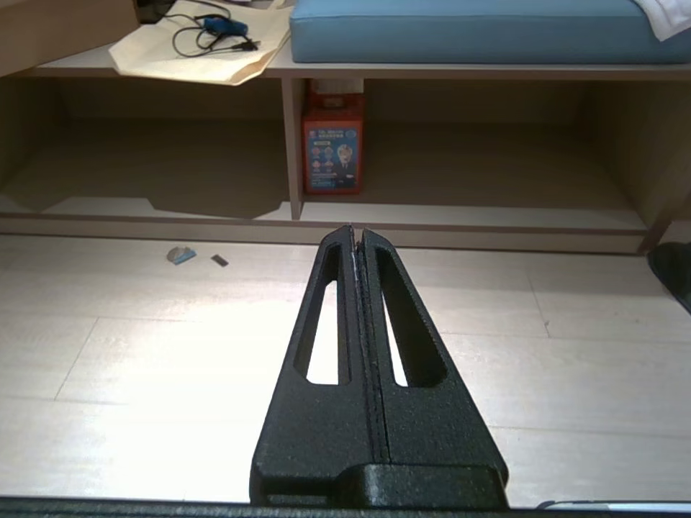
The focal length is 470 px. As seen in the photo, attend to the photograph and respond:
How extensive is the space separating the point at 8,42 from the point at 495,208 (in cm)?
105.6

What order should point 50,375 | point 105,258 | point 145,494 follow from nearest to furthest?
point 145,494
point 50,375
point 105,258

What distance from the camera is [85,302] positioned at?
3.247 feet

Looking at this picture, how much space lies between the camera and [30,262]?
107.4 centimetres

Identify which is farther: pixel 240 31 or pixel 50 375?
pixel 240 31

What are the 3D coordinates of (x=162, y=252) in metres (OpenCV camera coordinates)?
(-0.443, -0.016, 1.108)

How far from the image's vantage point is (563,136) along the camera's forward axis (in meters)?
1.368

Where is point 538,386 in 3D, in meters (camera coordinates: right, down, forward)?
(0.350, 0.232, 0.872)

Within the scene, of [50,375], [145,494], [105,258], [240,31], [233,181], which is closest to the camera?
[145,494]

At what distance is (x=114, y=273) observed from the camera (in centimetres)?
105.3

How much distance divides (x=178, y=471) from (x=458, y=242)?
76.2 centimetres

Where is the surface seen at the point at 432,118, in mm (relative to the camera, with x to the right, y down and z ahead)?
(260, -423, 1427)

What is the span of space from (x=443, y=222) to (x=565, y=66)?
1.273 ft

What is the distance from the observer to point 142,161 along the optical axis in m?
1.256

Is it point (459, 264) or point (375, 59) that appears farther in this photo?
point (459, 264)

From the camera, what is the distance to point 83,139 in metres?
1.331

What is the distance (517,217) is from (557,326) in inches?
10.67

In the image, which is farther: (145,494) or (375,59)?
(375,59)

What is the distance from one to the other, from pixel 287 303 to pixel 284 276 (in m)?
0.082

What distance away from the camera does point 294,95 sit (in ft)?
2.995

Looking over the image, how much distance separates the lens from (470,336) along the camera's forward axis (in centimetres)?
95.4

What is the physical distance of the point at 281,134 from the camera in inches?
53.27

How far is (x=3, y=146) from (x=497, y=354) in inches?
51.43
